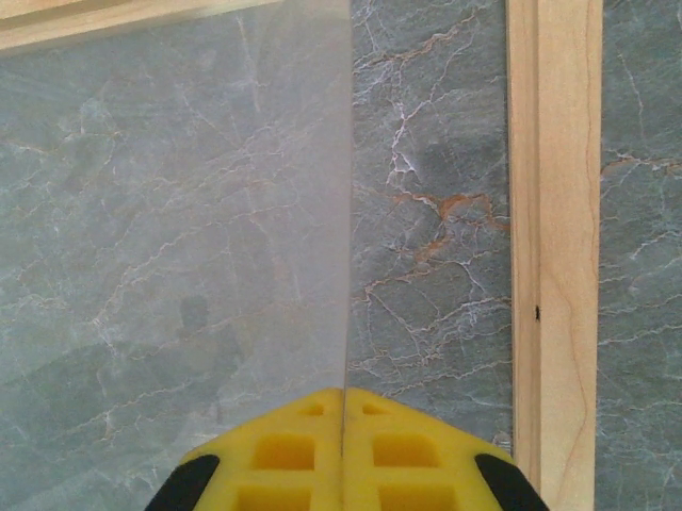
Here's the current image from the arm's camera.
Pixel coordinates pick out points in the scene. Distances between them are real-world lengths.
> I'd like to know the distance between pixel (163, 147) and pixel (146, 483).
They're about 14.8 cm apart.
> How far is pixel (146, 483) from me, looking through this camera?
The camera is 18.6 cm from pixel (146, 483).
> Find the depth of pixel (220, 26).
It's roughly 14.1 cm from the lens.
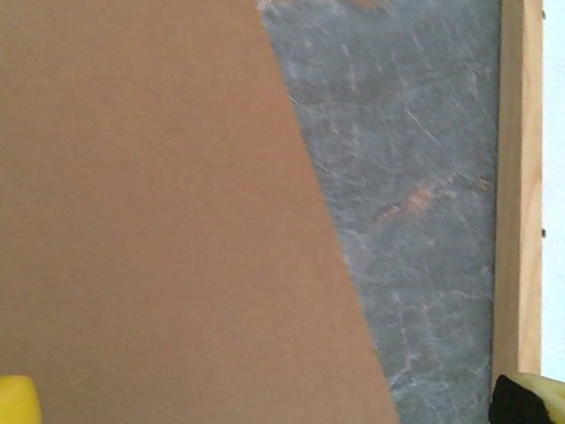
> I'd like to know the distance between pixel (228, 226) and pixel (489, 110).
They're about 16.3 cm apart.
> How far is pixel (487, 123) from me, looking through this camera?
The camera is 26.0 cm from pixel (487, 123).
> Find the depth of pixel (228, 226).
It's roughly 18.5 cm from the lens.
